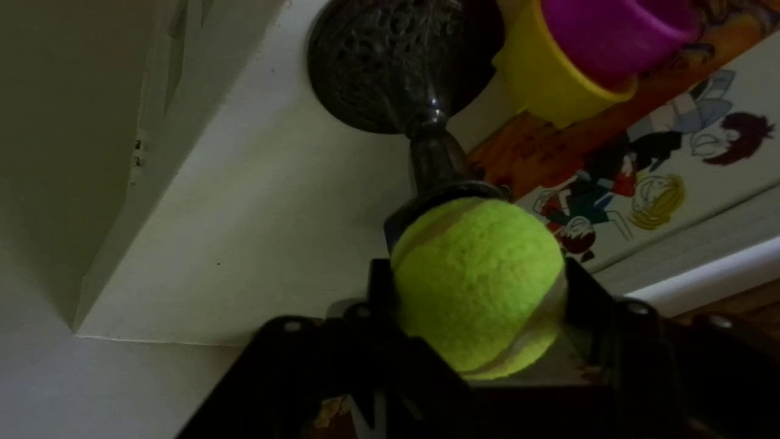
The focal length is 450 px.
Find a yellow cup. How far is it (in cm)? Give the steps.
Location: (553, 92)
Endpoints: (507, 38), (599, 113)
Size in pixels = sqrt((599 - 507)^2 + (113 - 38)^2) = 119 px
Physical size ≈ 5.0 cm
Depth = focal length * physical size / size in pixels = 450 * 5.0 / 119 = 18.9 cm
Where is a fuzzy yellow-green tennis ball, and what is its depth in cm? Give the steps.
Location: (475, 258)
Endpoints: (399, 297), (564, 279)
Size in pixels = sqrt((564 - 399)^2 + (297 - 279)^2) = 166 px
Physical size ≈ 5.2 cm
Depth = focal length * physical size / size in pixels = 450 * 5.2 / 166 = 14.1 cm
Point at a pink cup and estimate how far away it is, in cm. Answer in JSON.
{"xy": [618, 35], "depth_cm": 15.6}
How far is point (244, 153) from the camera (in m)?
0.251
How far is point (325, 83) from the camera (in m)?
0.211
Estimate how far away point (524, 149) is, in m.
0.247
